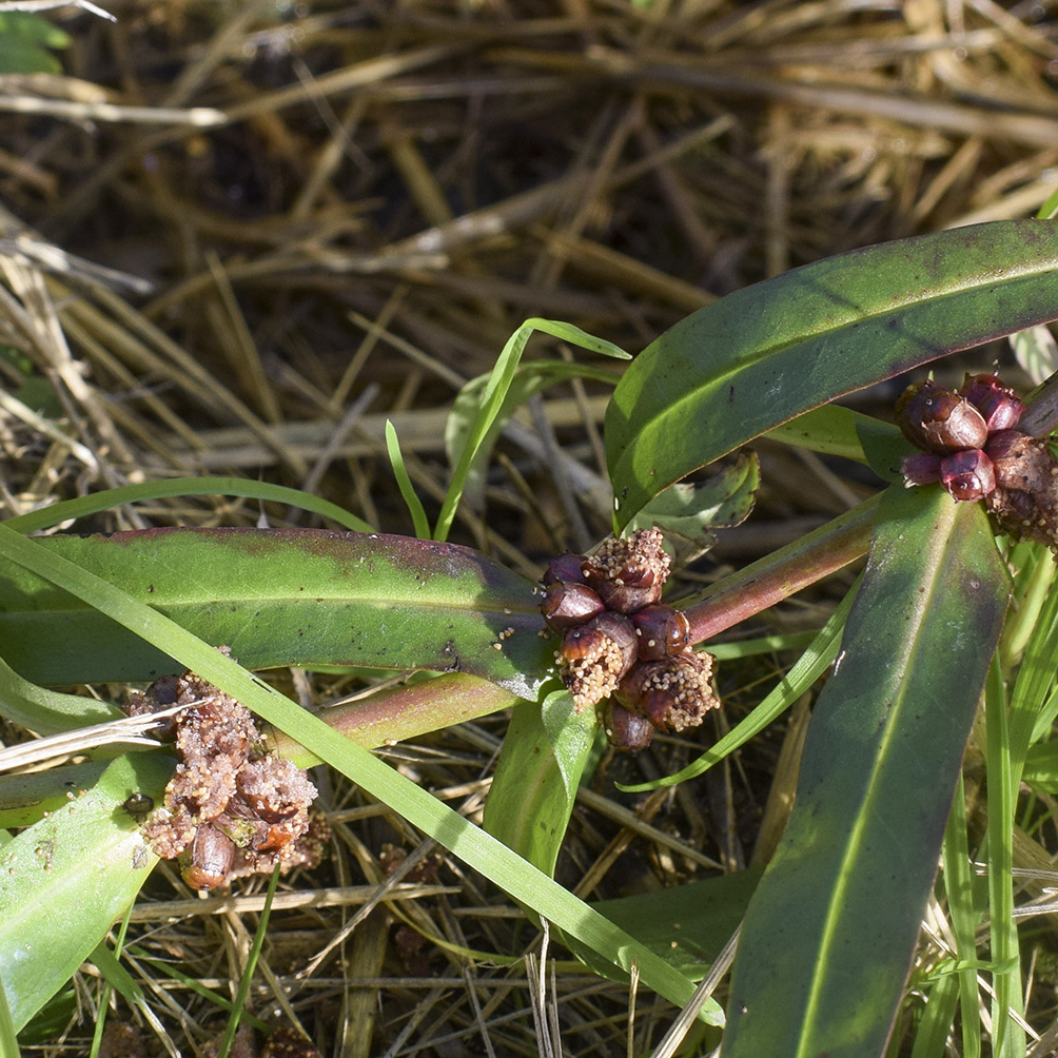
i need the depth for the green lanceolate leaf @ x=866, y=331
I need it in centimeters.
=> 9.0 cm
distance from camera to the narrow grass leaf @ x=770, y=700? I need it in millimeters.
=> 93 mm
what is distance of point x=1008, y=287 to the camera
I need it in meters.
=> 0.091 m
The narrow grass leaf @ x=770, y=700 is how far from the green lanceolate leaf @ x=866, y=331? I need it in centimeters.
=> 2.3 cm
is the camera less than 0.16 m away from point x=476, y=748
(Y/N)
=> Y
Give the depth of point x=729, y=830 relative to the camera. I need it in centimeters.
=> 11.0 cm
